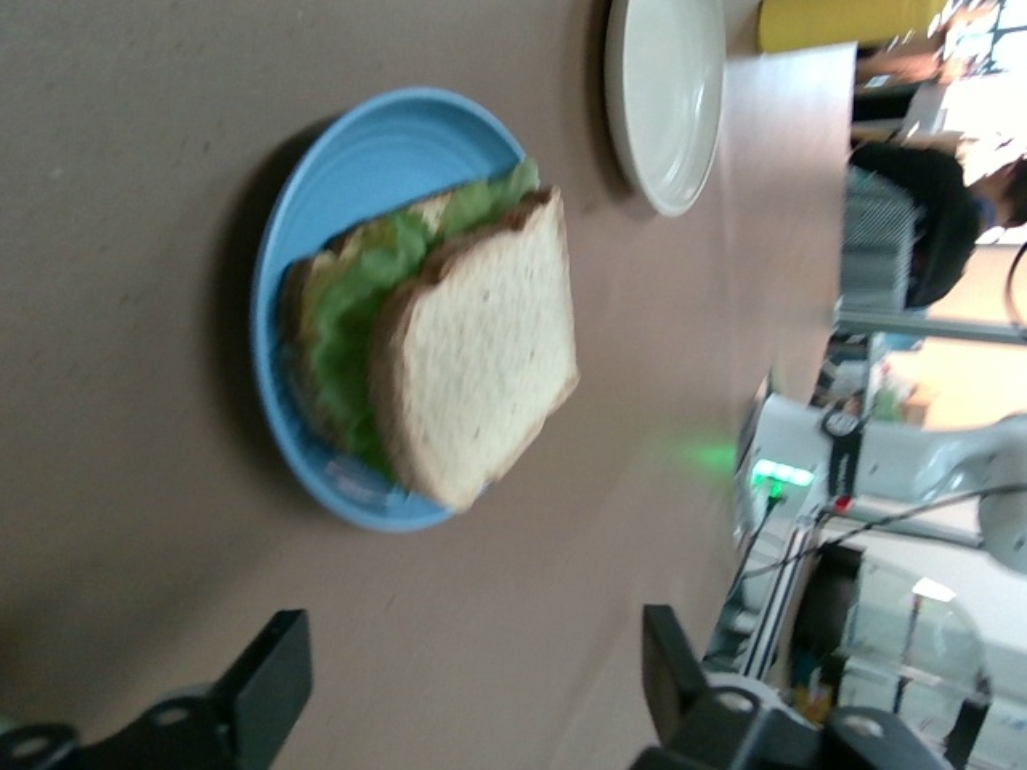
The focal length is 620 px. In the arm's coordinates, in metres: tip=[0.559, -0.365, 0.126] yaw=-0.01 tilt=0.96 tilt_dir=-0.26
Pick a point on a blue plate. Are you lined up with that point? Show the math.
Blue plate: pixel (371, 153)
Where the gripper would land if lowered straight down: (209, 498)
Gap right in the picture ≈ 0.092 m
Gap up in the picture ≈ 0.130 m
Picture right, in the arm's axes = (cos(yaw), sin(yaw)) = (cos(-0.01), sin(-0.01)) = (1.000, -0.010)
Picture up, in the arm's axes = (-sin(yaw), cos(yaw)) = (0.010, 1.000)
Move = gap right · picture right + gap up · picture up = 0.092 · (1.000, -0.010) + 0.130 · (0.010, 1.000) = (0.093, 0.129) m
Target = tip + move = (0.559, -0.365) + (0.093, 0.129) = (0.652, -0.236) m
Distance to move = √(0.093² + 0.129²) = 0.159 m
Lined up (within 0.02 m)? 0.159 ≥ 0.02, so no
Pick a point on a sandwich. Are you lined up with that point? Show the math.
Sandwich: pixel (466, 361)
Where the gripper would land if lowered straight down: (209, 498)
Gap right in the picture ≈ 0.088 m
Gap up in the picture ≈ 0.044 m
Picture right, in the arm's axes = (cos(yaw), sin(yaw)) = (cos(-0.01), sin(-0.01)) = (1.000, -0.010)
Picture up, in the arm's axes = (-sin(yaw), cos(yaw)) = (0.010, 1.000)
Move = gap right · picture right + gap up · picture up = 0.088 · (1.000, -0.010) + 0.044 · (0.010, 1.000) = (0.088, 0.043) m
Target = tip + move = (0.559, -0.365) + (0.088, 0.043) = (0.647, -0.322) m
Distance to move = √(0.088² + 0.043²) = 0.098 m
Lined up (within 0.02 m)? 0.098 ≥ 0.02, so no
